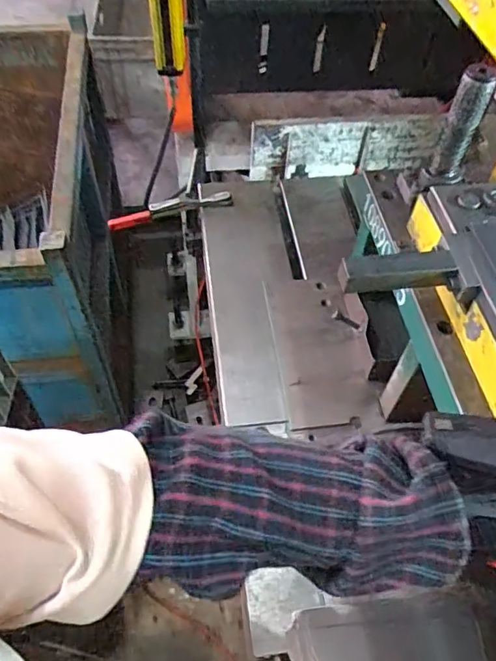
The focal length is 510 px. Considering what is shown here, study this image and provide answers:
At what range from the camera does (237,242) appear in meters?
1.031

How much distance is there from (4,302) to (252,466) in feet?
3.101

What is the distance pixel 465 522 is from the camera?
0.299m

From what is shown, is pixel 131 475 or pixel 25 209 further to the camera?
pixel 25 209

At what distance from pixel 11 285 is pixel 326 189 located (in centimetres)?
70.3

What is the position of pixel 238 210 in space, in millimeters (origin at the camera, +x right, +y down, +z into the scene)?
(-19, -245, 1042)

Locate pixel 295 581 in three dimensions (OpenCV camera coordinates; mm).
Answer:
(61, 325, 661)

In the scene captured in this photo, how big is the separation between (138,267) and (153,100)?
0.584 meters

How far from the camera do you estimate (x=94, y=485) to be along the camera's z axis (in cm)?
25.3

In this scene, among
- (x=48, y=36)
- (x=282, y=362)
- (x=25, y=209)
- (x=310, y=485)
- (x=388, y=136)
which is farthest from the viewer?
(x=25, y=209)

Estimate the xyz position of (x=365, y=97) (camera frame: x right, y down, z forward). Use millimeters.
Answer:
(300, -595, 1304)

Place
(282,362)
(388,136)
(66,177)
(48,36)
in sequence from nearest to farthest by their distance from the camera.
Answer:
(282,362) → (388,136) → (48,36) → (66,177)

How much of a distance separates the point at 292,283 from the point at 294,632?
55.5 cm

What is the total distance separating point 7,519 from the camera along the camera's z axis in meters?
0.229

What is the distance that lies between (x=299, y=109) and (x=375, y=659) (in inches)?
48.36

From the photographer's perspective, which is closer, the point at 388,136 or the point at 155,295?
the point at 388,136

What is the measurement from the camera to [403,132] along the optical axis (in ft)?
3.691

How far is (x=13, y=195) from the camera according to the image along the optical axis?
74.49 inches

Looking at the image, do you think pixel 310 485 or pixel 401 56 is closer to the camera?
pixel 310 485

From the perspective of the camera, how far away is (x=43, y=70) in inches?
55.31

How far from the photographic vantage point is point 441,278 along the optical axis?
577mm

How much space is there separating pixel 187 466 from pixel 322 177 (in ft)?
3.300

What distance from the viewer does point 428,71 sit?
3.980ft
